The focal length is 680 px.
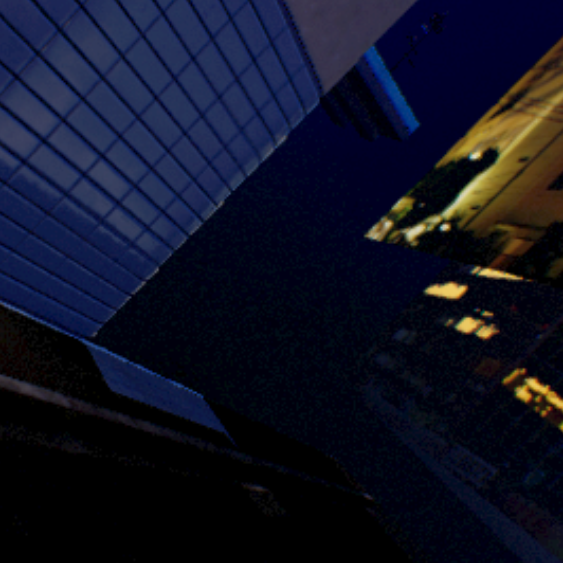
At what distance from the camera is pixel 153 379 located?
10.3 m

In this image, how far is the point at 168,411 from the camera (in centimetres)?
945

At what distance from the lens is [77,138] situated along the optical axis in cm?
654

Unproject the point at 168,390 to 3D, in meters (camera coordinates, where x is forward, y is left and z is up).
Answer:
(10.51, 1.84, -1.71)

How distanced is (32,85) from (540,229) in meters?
31.5

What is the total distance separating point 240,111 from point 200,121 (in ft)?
1.98

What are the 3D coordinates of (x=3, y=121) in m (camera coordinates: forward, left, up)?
(5.81, 2.54, 1.46)

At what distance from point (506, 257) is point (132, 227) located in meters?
29.0

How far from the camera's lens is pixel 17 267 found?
23.3ft

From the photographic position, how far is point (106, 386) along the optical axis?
26.2ft

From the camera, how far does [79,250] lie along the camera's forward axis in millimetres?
7615

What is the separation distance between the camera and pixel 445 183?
159ft

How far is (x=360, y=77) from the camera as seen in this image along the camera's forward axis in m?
70.1

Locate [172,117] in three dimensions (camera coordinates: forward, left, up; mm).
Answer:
(7308, 1236, 1801)

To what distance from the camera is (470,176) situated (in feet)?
151
